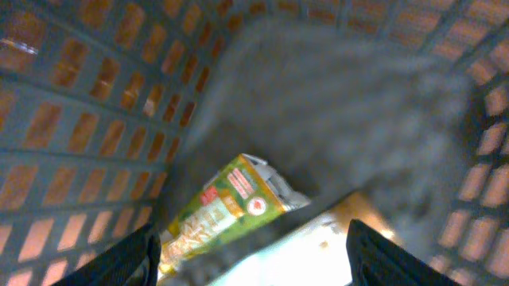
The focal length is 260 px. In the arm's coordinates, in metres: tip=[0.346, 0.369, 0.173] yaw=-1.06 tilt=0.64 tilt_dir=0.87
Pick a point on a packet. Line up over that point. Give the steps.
Packet: at (246, 195)
Going straight down, the gripper lands at: (290, 205)
Offset right in the image ≈ -0.031 m
Offset up in the image ≈ 0.007 m
Image right, in the arm's axes = (cos(yaw), sin(yaw)) = (cos(-1.06), sin(-1.06)) = (0.489, -0.872)
Image up, in the arm's axes = (-sin(yaw), cos(yaw)) = (0.872, 0.489)
Move = offset right · image right + offset up · image up = -0.031 · (0.489, -0.872) + 0.007 · (0.872, 0.489) = (-0.009, 0.030) m
Target = tip + move = (0.346, 0.369) + (-0.009, 0.030) = (0.337, 0.399) m
Distance to move = √((-0.009)² + 0.030²) = 0.031 m
Lined up before the move (within 0.02 m)? 0.031 ≥ 0.02, so no
